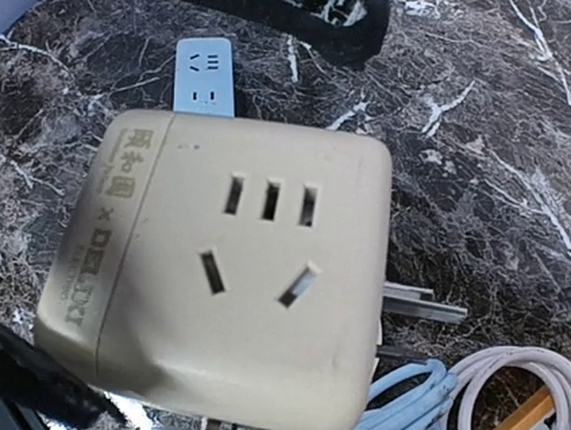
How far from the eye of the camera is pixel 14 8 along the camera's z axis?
466 millimetres

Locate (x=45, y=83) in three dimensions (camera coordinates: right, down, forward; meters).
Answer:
(-0.239, -0.137, 0.410)

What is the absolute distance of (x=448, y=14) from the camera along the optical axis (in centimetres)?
37.4

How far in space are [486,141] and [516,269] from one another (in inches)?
3.83

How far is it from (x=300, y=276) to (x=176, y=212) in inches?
0.91

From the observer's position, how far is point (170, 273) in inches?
2.78

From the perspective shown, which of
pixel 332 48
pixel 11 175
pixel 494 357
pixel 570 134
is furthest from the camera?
pixel 11 175

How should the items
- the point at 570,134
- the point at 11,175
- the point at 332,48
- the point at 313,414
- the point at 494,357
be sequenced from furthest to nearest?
the point at 11,175 → the point at 570,134 → the point at 494,357 → the point at 332,48 → the point at 313,414

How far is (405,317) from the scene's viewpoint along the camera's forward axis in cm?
27.8

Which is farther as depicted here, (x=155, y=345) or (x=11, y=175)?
(x=11, y=175)

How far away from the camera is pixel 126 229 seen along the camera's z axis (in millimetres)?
74

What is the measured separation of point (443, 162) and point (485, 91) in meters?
0.079

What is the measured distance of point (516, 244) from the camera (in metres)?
0.286

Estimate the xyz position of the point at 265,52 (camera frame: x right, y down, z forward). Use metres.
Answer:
(-0.015, -0.139, 0.380)

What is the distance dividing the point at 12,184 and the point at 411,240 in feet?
1.100

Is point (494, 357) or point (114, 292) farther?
point (494, 357)

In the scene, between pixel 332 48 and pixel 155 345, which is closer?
pixel 155 345

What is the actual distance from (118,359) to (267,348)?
0.076 ft

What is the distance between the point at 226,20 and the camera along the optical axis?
40.3cm

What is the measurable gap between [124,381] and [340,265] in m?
0.039

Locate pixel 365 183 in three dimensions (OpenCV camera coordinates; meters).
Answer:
(0.014, -0.005, 0.079)

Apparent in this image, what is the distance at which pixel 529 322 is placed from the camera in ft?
0.869

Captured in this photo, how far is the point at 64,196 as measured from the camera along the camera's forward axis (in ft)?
1.144
